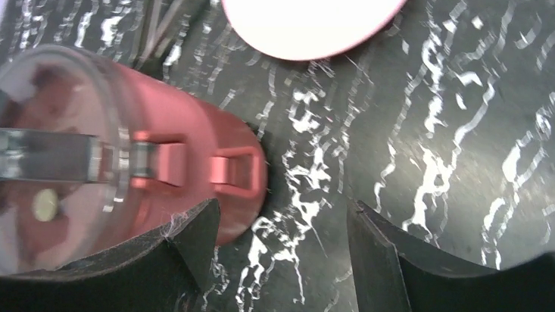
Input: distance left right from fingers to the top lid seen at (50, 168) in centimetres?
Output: About 11.6 centimeters left.
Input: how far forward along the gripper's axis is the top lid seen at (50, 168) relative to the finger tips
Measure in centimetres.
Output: Approximately 2.3 centimeters.
